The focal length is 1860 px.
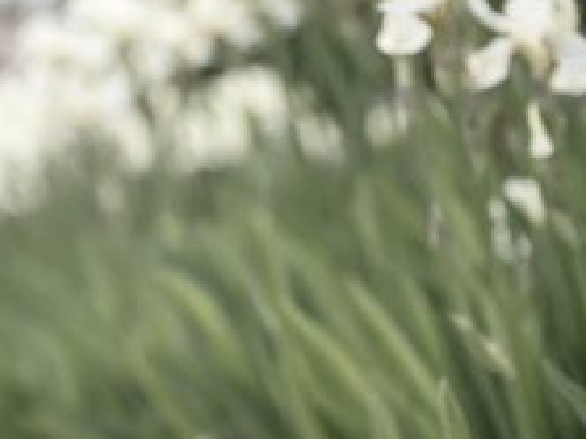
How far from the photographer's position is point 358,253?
107 inches

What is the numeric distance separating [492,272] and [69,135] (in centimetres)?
274

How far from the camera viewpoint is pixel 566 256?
196 centimetres

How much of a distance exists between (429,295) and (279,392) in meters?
0.22

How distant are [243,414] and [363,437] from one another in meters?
0.44

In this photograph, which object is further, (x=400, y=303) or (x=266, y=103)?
(x=266, y=103)

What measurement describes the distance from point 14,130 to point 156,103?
1.00 metres

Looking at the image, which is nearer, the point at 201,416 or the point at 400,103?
the point at 400,103

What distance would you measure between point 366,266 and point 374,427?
89 cm

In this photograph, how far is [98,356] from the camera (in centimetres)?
323

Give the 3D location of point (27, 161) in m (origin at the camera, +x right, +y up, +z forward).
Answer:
(-0.69, 0.15, 4.86)

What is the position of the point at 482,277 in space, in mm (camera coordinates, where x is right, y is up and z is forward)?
(213, -65, 2090)

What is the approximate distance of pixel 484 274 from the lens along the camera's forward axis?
6.79 feet

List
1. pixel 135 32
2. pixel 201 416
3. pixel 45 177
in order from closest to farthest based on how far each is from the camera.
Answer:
1. pixel 201 416
2. pixel 135 32
3. pixel 45 177

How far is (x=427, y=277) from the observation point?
2.39m

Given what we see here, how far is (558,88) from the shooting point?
178 cm

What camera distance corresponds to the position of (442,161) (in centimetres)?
214

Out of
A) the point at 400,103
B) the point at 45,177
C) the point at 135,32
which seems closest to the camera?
the point at 400,103

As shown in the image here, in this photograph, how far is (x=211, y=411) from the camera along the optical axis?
269cm

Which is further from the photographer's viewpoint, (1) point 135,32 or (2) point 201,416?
(1) point 135,32

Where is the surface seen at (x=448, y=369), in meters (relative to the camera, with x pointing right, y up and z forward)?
(0.17, -0.16, 2.03)

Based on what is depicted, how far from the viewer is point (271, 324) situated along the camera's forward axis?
7.42ft

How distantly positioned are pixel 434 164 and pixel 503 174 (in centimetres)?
9
